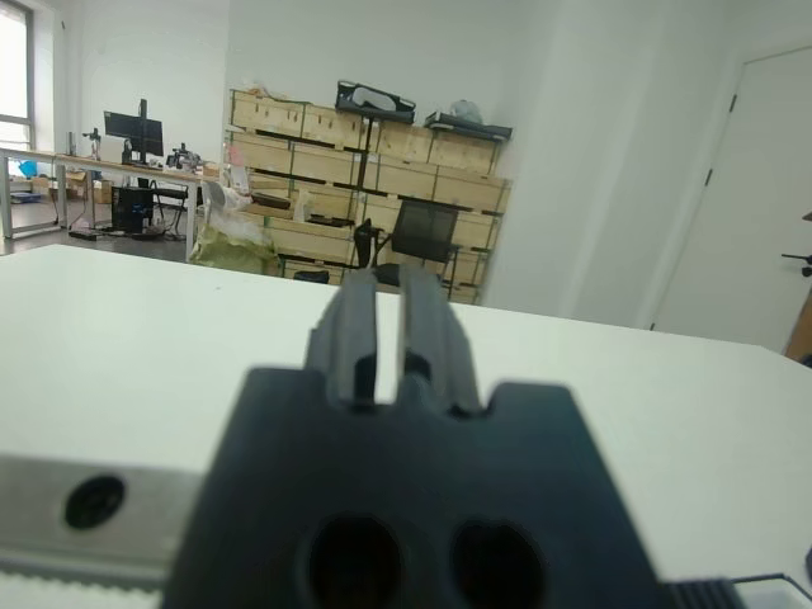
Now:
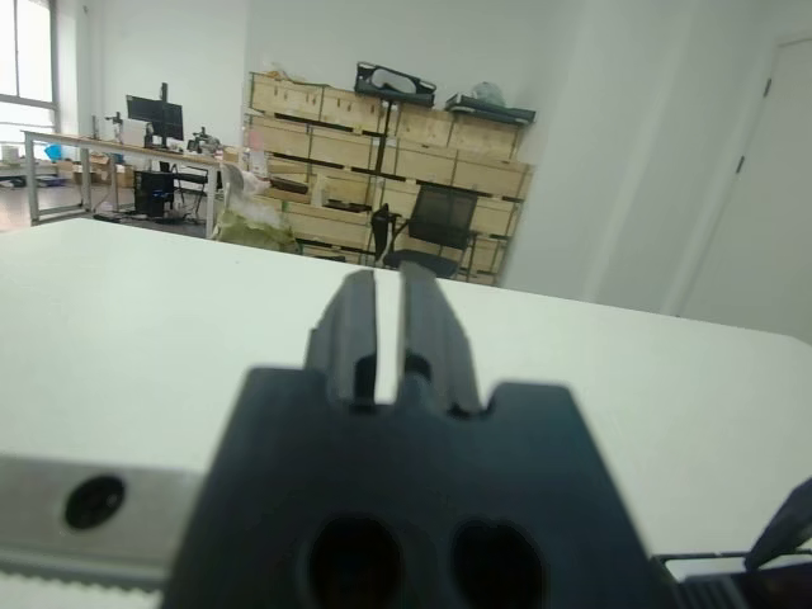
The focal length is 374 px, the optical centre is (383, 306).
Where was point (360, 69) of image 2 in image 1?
[341, 87]
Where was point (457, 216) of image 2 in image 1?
[438, 230]
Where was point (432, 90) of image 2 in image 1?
[411, 108]
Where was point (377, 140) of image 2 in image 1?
[358, 156]
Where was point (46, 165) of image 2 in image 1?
[20, 182]
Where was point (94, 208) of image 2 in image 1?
[70, 225]
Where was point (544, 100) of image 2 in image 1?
[520, 117]
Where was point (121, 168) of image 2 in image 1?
[98, 183]
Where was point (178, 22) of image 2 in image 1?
[157, 39]
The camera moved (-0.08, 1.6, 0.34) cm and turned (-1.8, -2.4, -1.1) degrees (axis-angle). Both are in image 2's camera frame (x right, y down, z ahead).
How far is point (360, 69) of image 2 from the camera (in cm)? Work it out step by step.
In image 1: (341, 87)
Lens distortion: small
With the camera's turn undone = (341, 87) rotated by (1.8, 2.4, 1.1) degrees = (361, 71)
Disparity in y = 71 − 69 = 2 px, too small to triangulate
Estimated depth ≈ 249.5 cm
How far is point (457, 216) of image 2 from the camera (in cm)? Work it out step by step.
In image 1: (438, 230)
Lens distortion: small
With the camera's turn undone = (438, 230) rotated by (1.8, 2.4, 1.1) degrees = (456, 218)
Disparity in y = 218 − 216 = 2 px, too small to triangulate
Estimated depth ≈ 258.2 cm
